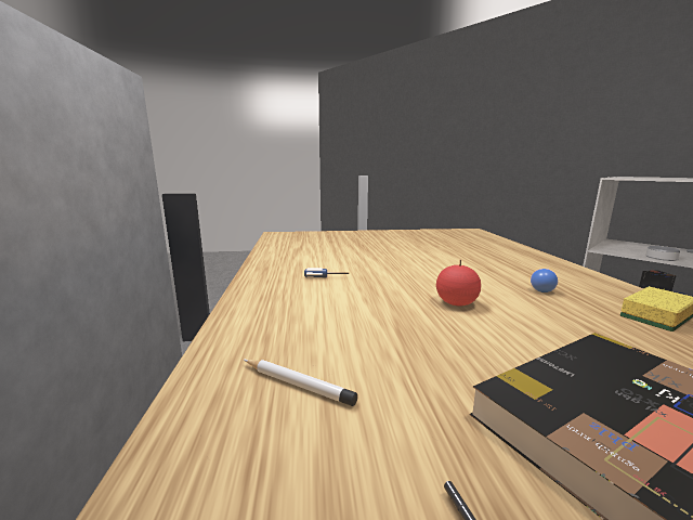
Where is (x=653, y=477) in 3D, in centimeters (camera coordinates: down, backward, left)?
(12.8, -19.9, -18.1)

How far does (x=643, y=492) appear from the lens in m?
0.189

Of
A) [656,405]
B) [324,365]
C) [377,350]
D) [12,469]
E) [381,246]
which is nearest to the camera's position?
[656,405]

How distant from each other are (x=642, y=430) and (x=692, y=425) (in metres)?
0.040

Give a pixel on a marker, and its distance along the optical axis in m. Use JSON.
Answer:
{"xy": [305, 381], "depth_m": 0.314}

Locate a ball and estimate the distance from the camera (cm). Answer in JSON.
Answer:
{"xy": [544, 281], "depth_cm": 54.8}

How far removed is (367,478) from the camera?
0.229 m

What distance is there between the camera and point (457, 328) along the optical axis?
1.443ft

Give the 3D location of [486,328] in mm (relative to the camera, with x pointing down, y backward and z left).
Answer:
(90, -440, -184)

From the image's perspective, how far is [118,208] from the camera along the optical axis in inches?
31.50

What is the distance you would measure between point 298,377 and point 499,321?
0.294 m

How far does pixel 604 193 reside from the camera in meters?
1.290

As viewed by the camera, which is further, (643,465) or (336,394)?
(336,394)

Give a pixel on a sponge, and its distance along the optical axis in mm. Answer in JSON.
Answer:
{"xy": [658, 308], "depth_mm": 441}

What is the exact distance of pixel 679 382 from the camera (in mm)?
285

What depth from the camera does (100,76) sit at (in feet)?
2.434

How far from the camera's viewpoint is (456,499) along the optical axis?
8.07 inches

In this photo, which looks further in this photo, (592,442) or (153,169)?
(153,169)

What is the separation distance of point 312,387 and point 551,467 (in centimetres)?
19.1

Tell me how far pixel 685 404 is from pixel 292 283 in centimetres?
50.4
